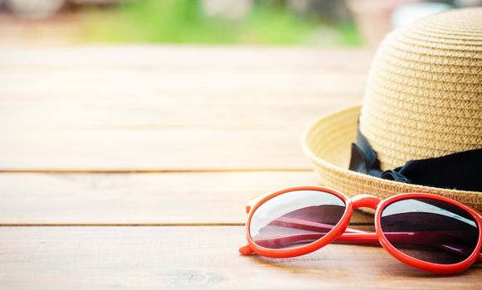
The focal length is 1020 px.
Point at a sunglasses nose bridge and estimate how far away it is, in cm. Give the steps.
Pixel: (365, 201)
Endpoints: (352, 201), (379, 201)
Apparent size = 379 - 352 = 27 px
True size ~ 1.5 cm
Distance from the camera = focal length * true size / apparent size = 1020 * 1.5 / 27 = 56.7 cm
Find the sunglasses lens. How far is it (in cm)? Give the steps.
Pixel: (430, 230)
Endpoints: (382, 218), (476, 242)
Apparent size = sqrt((476 - 382)**2 + (242 - 218)**2) = 97 px
True size ~ 5.3 cm
Distance from the camera = focal length * true size / apparent size = 1020 * 5.3 / 97 = 55.7 cm
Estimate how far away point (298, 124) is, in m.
0.80
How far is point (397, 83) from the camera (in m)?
0.61
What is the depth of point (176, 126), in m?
0.79
